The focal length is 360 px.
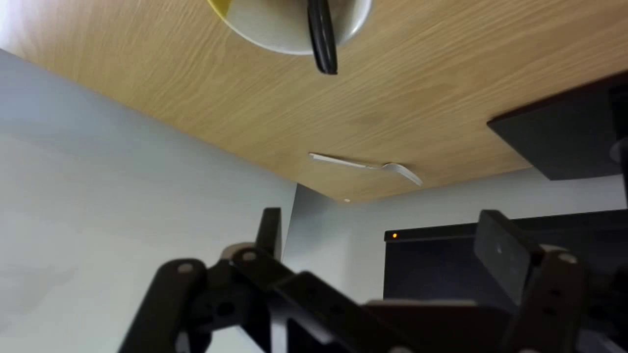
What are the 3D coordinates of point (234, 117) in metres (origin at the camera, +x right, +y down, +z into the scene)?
(-0.126, -0.096, 0.568)

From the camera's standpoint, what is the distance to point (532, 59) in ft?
1.19

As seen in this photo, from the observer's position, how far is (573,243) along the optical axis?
396 millimetres

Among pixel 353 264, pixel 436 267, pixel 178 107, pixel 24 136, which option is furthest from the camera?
pixel 353 264

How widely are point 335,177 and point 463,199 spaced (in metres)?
0.25

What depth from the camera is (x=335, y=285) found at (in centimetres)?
84.1

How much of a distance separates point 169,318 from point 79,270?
702 millimetres

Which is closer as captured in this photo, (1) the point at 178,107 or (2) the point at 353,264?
(1) the point at 178,107

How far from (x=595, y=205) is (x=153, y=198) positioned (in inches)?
31.13

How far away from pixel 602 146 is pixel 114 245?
2.664 ft

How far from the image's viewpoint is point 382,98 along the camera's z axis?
46.4 centimetres

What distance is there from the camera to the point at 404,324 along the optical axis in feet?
0.29

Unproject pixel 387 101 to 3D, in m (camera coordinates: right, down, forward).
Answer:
(0.094, -0.100, 0.467)

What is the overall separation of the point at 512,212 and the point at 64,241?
79.1cm

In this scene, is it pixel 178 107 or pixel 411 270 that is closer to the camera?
pixel 411 270

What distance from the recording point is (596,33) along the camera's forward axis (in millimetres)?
321

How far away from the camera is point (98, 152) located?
2.311 ft

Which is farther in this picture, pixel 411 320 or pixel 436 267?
pixel 436 267

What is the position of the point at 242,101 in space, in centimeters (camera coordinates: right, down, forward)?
(-10.5, -11.1, 51.8)

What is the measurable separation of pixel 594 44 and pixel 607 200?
0.31 m

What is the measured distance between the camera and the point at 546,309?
0.09 m

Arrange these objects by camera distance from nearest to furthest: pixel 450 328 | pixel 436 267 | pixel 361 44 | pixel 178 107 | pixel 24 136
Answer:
pixel 450 328 → pixel 361 44 → pixel 436 267 → pixel 178 107 → pixel 24 136

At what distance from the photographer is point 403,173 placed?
65.1cm
